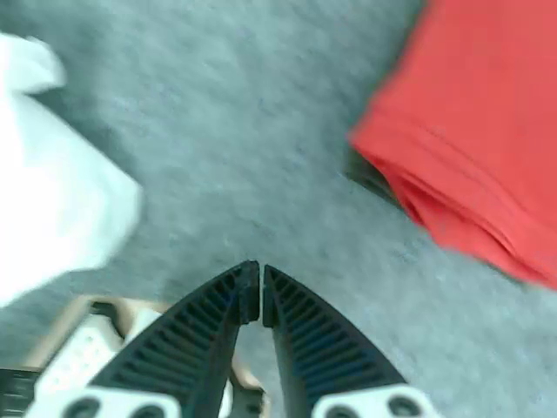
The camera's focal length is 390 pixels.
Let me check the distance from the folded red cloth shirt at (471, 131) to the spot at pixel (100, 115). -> about 7.1 inches
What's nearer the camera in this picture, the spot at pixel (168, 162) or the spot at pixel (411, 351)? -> the spot at pixel (168, 162)
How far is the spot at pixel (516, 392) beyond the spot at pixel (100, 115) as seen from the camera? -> about 3.1 inches
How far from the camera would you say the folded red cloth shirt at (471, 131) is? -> about 6.3 inches
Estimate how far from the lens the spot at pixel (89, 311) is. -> about 9.1 inches
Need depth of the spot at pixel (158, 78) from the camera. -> about 8.1 inches
